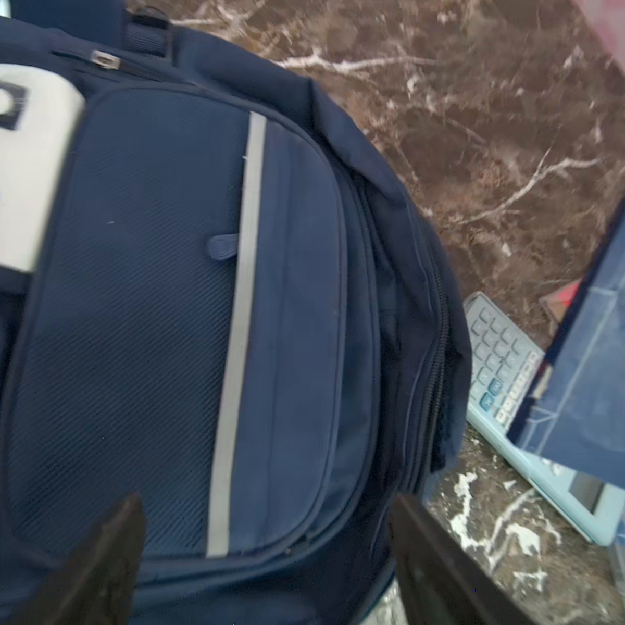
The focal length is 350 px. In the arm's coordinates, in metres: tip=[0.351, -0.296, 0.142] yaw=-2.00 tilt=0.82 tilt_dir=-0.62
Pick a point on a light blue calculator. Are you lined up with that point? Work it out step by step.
Light blue calculator: pixel (508, 357)
Spot straight below the gripper: (229, 483)
Offset right in the picture ≈ 0.208 m
Offset up in the picture ≈ 0.071 m
Picture right, in the arm's axes = (cos(yaw), sin(yaw)) = (cos(-2.00), sin(-2.00)) = (-0.416, -0.909)
Picture up, in the arm's axes = (-sin(yaw), cos(yaw)) = (0.909, -0.416)
Move = offset right * picture right + offset up * picture up = 0.208 * (-0.416, -0.909) + 0.071 * (0.909, -0.416) = (-0.022, -0.219) m
Goal = tip + move = (0.351, -0.296) + (-0.022, -0.219) = (0.329, -0.515) m
Distance to move = sqrt((-0.022)^2 + (-0.219)^2) = 0.220 m
Lined up (within 0.02 m)? 0.220 >= 0.02, so no
